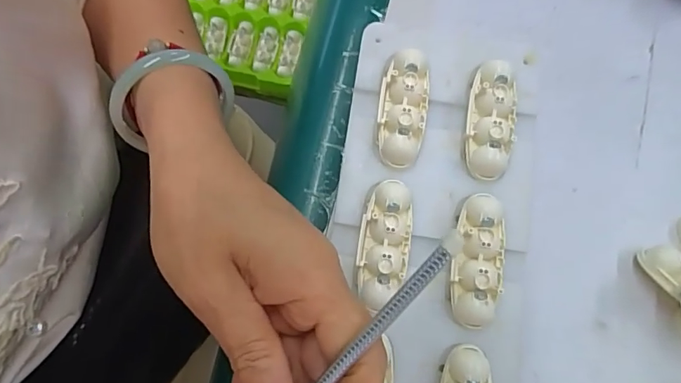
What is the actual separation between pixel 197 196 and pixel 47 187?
10.1 cm

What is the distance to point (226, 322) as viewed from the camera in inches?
6.54

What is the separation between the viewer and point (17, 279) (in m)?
0.22

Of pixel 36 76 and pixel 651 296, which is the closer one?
pixel 36 76

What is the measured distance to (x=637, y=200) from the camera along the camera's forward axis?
0.869ft

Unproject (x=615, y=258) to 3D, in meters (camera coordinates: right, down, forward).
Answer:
(0.150, 0.036, 0.258)

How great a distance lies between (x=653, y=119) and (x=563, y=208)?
7.8 cm

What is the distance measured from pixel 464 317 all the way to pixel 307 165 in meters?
0.12

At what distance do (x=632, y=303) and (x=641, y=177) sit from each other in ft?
0.23

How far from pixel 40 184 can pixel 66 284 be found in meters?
0.07

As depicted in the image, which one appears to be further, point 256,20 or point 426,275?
point 256,20

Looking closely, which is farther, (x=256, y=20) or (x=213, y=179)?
(x=256, y=20)

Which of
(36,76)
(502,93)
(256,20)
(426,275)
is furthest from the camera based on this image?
(256,20)

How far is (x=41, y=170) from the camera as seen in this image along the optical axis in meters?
0.22

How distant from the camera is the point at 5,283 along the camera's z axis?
213 mm

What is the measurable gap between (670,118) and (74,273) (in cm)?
34.9

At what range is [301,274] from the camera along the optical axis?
162 mm

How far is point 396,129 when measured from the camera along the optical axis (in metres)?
0.24

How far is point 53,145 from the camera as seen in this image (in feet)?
0.75

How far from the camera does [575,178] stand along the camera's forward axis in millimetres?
264

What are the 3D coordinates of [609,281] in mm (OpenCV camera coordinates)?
(145, 48, 256)

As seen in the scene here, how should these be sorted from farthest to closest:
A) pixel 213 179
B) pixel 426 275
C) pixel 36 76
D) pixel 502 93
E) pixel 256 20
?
pixel 256 20 > pixel 502 93 > pixel 36 76 > pixel 213 179 > pixel 426 275

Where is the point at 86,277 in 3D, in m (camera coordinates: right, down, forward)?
(-0.146, 0.050, 0.272)
